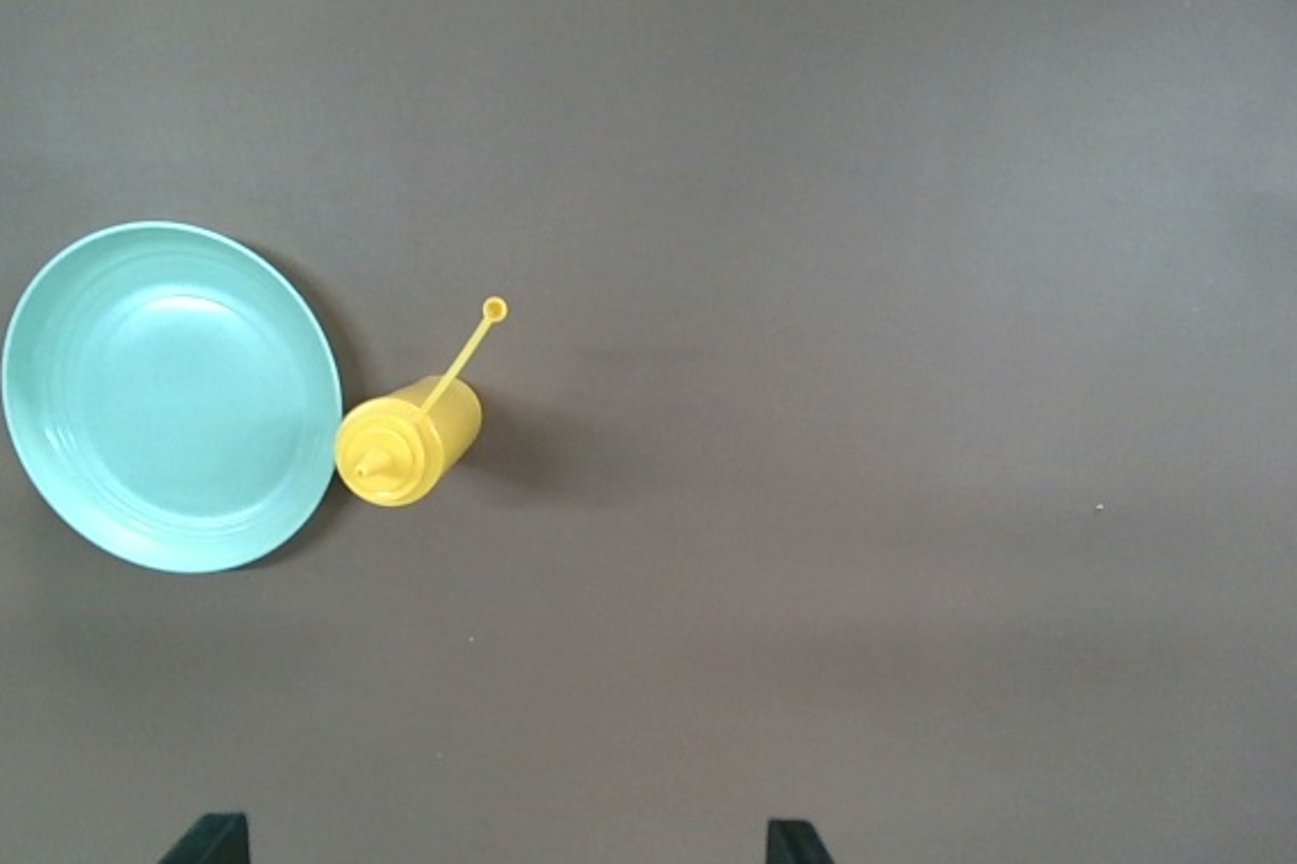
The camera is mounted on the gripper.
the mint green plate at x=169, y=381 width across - 7.7 inches
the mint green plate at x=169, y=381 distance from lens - 20.4 inches
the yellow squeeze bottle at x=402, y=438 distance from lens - 14.6 inches
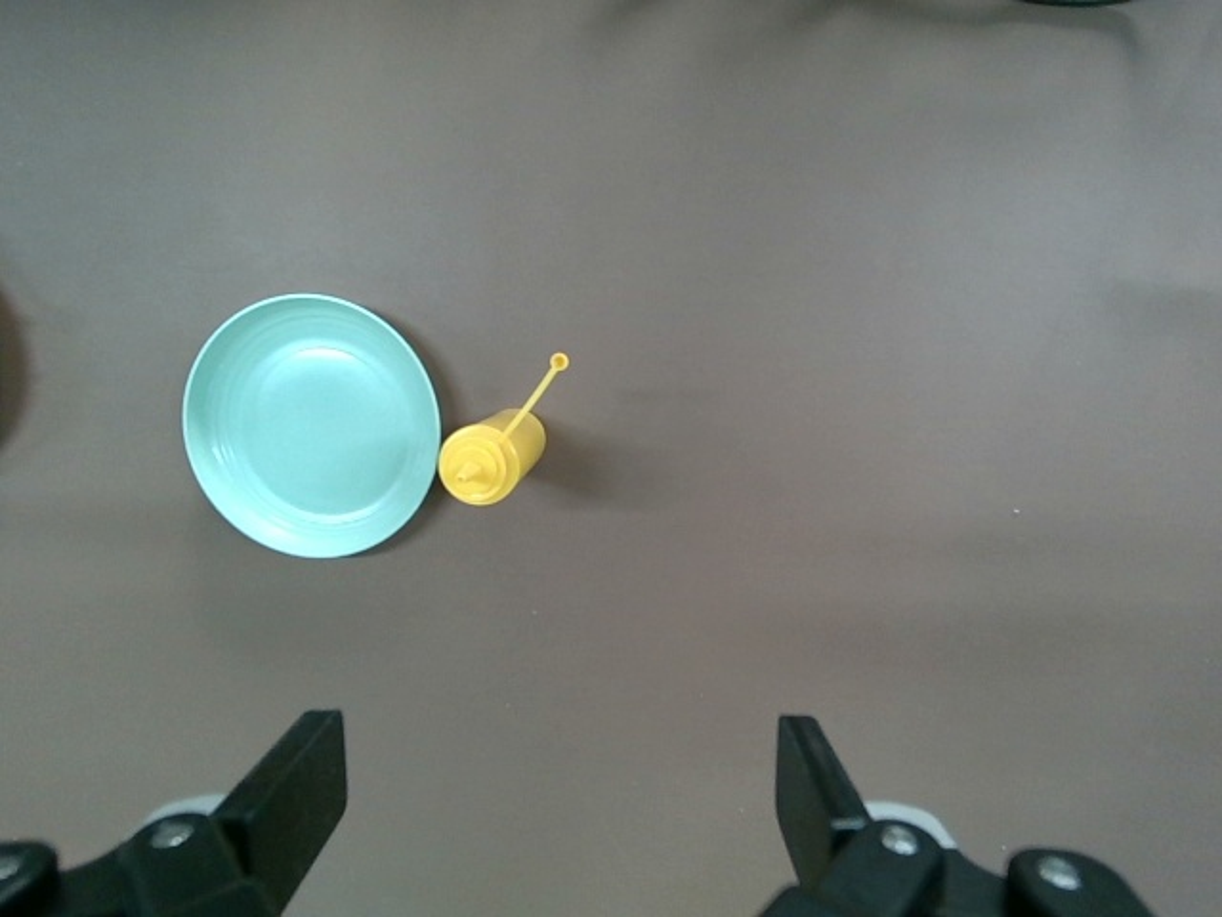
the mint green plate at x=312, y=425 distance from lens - 22.6 inches
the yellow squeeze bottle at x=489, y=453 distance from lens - 16.6 inches
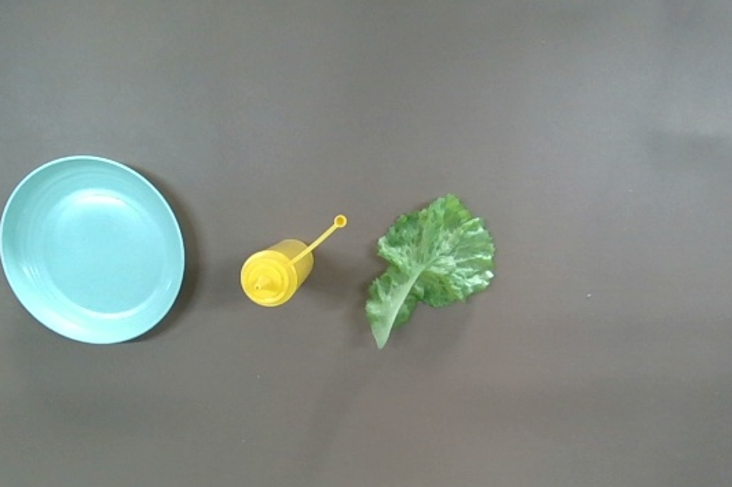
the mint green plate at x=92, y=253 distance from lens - 22.9 inches
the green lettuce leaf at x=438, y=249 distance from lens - 22.2 inches
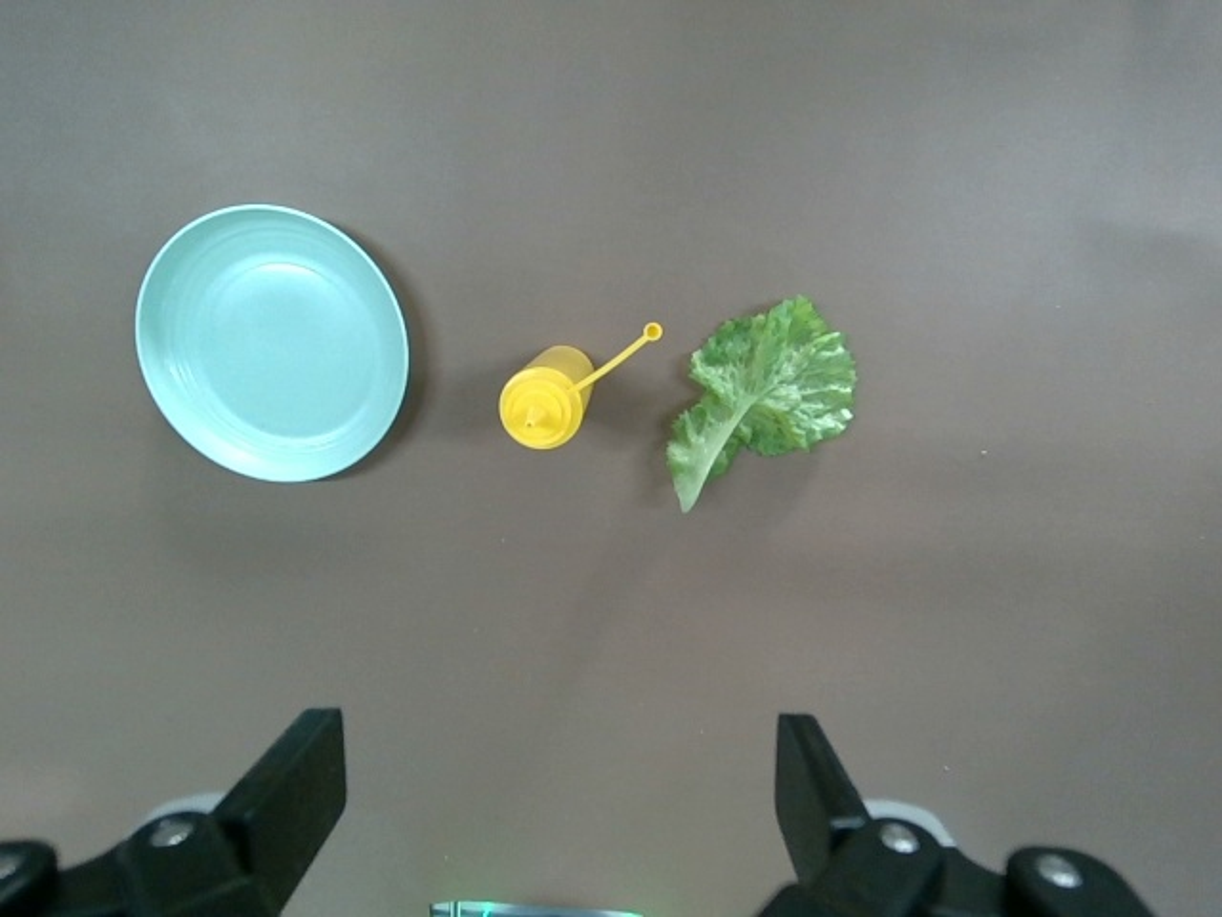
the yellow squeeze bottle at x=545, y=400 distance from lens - 16.1 inches
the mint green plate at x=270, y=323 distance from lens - 21.5 inches
